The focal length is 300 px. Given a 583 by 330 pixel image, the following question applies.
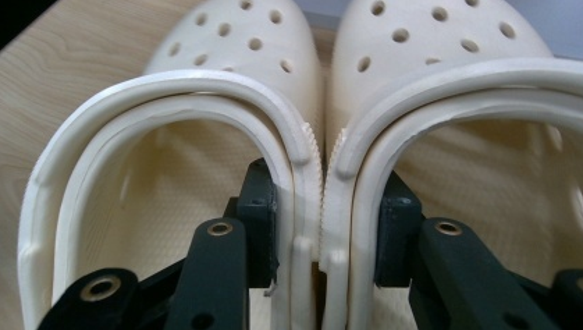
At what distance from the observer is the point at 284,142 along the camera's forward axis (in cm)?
8.6

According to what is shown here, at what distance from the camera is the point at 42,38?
31.7 cm

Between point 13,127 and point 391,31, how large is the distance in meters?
0.316

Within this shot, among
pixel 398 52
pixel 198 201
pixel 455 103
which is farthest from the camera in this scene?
pixel 198 201

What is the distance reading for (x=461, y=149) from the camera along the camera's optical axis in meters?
0.159

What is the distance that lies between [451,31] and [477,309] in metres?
0.085

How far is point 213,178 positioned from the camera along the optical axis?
188mm

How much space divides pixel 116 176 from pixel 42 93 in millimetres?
218

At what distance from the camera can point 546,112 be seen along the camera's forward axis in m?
0.075

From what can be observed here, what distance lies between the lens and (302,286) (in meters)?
0.084

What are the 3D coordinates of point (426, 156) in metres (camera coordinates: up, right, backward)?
(0.004, 0.073, -0.163)

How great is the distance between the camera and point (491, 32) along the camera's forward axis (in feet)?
0.307

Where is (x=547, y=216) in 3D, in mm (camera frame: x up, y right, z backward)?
(-22, 111, -131)

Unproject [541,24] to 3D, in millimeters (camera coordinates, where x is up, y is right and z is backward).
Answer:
(82, 147, -176)

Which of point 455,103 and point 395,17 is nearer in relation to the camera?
point 455,103

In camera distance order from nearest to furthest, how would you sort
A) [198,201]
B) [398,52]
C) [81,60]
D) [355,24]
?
[398,52], [355,24], [198,201], [81,60]

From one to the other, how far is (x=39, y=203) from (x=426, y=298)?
115mm

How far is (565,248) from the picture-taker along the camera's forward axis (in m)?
0.121

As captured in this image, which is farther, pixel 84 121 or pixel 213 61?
pixel 213 61

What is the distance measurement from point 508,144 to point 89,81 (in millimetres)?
315

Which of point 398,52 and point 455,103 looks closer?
point 455,103

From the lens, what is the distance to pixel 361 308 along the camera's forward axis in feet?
0.270

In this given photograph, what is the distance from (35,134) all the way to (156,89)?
241mm
